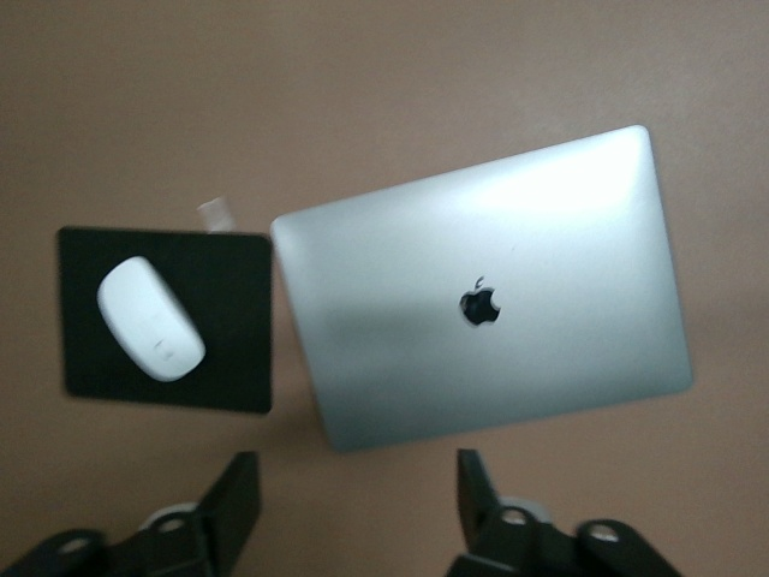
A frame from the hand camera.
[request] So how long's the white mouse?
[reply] Around 11.1 cm long.
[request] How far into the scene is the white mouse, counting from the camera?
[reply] Approximately 39.9 cm.
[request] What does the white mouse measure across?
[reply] 6.3 cm wide.
